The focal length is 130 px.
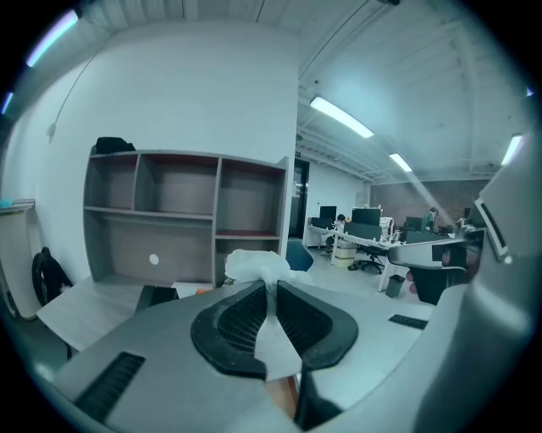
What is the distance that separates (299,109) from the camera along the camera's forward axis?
1.709m

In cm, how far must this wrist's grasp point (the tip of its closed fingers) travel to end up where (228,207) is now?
48.7

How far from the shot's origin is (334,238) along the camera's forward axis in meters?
2.890

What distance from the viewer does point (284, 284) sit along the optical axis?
0.098 meters

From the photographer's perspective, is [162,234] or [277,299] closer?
[277,299]

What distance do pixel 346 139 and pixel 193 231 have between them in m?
3.206

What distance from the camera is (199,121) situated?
1.508 ft

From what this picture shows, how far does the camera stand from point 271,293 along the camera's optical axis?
3.96 inches

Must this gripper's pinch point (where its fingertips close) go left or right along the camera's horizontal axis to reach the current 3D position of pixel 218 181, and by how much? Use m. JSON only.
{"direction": "left", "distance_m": 0.183}

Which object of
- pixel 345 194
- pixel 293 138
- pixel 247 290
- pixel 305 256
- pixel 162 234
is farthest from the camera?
pixel 345 194

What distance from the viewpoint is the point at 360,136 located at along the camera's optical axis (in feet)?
6.816

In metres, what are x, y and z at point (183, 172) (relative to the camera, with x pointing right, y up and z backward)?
(-0.376, 0.186, -0.471)

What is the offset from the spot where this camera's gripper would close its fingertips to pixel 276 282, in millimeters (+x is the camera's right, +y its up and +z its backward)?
(-3, -5, 7)

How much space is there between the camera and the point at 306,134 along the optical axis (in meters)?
2.285

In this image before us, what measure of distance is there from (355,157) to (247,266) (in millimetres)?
3911

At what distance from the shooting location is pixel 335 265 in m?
2.559

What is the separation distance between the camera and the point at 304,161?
141.12 inches

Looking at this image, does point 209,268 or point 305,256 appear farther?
point 305,256

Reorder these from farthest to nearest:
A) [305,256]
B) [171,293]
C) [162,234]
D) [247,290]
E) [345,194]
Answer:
[345,194]
[305,256]
[162,234]
[171,293]
[247,290]

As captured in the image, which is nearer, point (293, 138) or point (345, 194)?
point (293, 138)

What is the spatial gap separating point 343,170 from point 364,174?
34.68 inches

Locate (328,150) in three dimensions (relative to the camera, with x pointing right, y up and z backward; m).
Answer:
(1.576, 1.777, -3.075)

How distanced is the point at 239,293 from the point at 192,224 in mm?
519

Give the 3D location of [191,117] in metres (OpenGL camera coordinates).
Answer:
(-0.365, 0.460, -0.444)

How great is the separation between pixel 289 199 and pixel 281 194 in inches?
5.48

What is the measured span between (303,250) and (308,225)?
2.544 m

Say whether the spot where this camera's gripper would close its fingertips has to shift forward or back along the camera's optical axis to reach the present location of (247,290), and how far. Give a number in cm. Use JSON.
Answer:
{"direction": "back", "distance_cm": 2.4}
